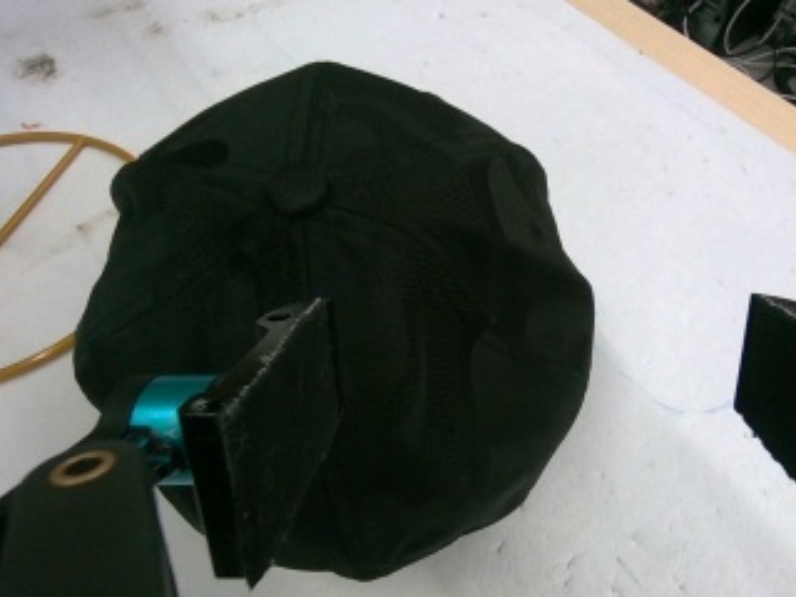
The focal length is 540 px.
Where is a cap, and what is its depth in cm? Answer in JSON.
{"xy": [334, 192], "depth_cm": 15.2}
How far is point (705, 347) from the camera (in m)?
0.265
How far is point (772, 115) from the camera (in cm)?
38.5
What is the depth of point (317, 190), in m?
0.148
